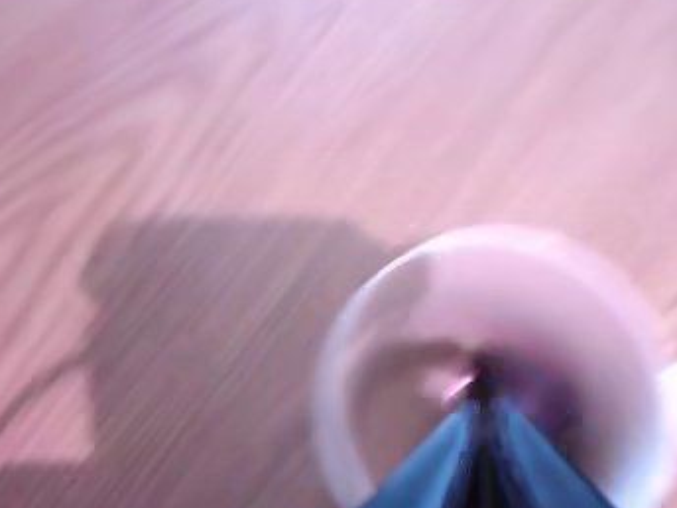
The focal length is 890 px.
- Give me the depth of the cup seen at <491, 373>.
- Approximately 26cm.
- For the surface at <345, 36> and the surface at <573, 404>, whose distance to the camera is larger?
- The surface at <345, 36>.
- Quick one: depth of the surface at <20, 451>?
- Approximately 27cm.
